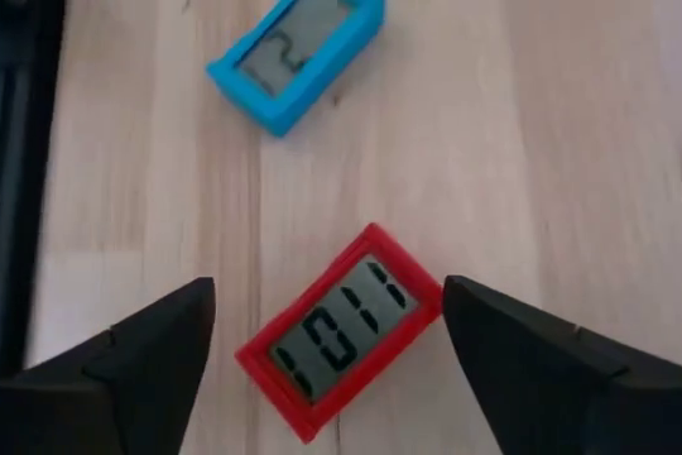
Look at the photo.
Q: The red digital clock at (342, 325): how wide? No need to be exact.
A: 3 centimeters
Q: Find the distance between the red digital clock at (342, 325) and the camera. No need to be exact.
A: 13 centimeters
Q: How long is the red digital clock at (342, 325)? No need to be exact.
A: 6 centimeters
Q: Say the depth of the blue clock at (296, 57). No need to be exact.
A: 15 centimeters
